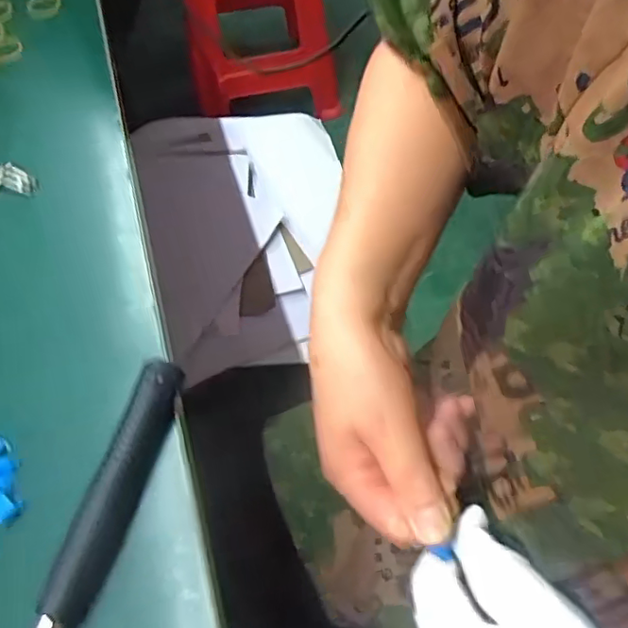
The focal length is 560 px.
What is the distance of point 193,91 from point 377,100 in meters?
1.28

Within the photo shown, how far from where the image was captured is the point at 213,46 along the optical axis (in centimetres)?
140.1

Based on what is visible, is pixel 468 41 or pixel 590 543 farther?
pixel 468 41

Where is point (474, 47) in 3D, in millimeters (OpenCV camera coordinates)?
(87, -144, 299)

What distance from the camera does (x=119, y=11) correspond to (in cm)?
121.7

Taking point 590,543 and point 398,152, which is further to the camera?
point 398,152

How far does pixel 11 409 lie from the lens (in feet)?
1.14

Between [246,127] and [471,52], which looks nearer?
[471,52]

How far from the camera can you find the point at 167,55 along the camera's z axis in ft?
4.56

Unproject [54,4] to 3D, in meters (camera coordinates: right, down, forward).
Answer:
(-0.245, -0.293, 0.539)

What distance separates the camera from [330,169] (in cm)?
122.1

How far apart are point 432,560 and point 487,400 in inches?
3.24

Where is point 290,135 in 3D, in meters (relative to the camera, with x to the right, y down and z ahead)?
(-0.048, -0.376, 1.183)

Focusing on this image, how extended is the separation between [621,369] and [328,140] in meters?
1.06

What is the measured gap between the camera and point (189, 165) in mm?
1020

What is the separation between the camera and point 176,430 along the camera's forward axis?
31.8 cm

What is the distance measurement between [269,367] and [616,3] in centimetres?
71.3

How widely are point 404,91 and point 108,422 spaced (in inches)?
10.73

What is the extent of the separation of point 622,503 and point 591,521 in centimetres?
1.3

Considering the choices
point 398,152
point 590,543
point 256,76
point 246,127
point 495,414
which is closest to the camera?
point 590,543

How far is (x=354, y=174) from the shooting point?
0.35 metres

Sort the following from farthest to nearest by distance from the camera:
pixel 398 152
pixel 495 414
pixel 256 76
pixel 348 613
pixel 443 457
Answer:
1. pixel 256 76
2. pixel 348 613
3. pixel 398 152
4. pixel 443 457
5. pixel 495 414

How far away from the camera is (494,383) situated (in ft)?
0.79
